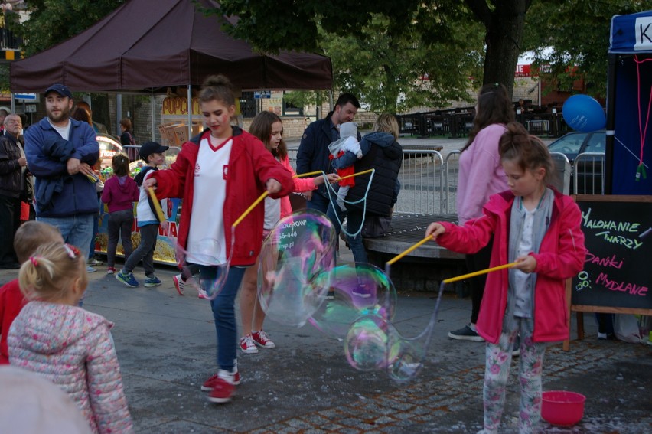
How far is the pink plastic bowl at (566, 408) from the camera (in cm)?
473.8
